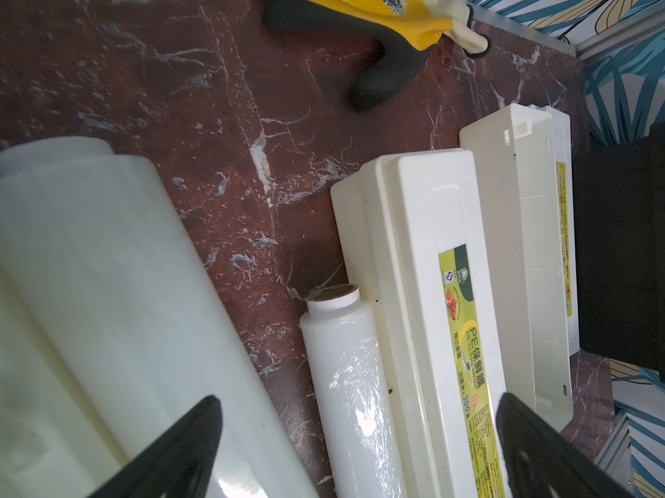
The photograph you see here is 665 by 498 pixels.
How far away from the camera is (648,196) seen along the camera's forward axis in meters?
0.372

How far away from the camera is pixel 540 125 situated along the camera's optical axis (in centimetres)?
30.7

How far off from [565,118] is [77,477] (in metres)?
0.578

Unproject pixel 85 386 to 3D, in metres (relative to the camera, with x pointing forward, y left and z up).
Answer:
(0.129, 0.104, -0.055)

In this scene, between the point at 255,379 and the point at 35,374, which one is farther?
the point at 255,379

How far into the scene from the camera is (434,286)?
0.174 m

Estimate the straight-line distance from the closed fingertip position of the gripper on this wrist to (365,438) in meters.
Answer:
0.125

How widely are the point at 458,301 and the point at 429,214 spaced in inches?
2.41

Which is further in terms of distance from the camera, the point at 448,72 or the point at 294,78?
the point at 448,72

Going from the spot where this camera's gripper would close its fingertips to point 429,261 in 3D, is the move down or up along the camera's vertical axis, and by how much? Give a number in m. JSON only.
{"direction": "up", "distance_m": 0.043}

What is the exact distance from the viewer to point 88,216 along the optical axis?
0.122 metres

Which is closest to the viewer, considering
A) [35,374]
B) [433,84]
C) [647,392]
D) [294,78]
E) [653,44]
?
[35,374]

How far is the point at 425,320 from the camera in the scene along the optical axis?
0.170 meters

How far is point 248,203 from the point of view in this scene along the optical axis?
21.1 centimetres

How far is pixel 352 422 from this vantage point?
0.631 feet

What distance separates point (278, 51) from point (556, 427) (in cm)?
46.7

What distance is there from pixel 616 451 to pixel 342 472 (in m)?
0.727

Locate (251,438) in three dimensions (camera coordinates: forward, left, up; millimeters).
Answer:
(155, 43, -96)

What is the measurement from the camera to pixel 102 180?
0.124 m

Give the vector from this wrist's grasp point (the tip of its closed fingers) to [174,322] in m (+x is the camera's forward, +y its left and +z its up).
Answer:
(0.044, 0.083, 0.018)

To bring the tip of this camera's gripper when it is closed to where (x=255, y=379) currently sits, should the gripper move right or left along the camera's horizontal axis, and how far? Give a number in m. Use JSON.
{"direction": "left", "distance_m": 0.053}

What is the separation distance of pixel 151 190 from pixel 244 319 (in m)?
0.103

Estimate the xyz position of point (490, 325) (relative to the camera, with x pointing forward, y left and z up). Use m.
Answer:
(0.200, -0.120, -0.054)

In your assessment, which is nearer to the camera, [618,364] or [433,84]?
[433,84]

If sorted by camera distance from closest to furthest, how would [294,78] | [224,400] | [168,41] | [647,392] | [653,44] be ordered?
[224,400] < [168,41] < [294,78] < [653,44] < [647,392]

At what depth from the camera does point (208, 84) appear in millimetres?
201

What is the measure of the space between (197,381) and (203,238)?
0.293 ft
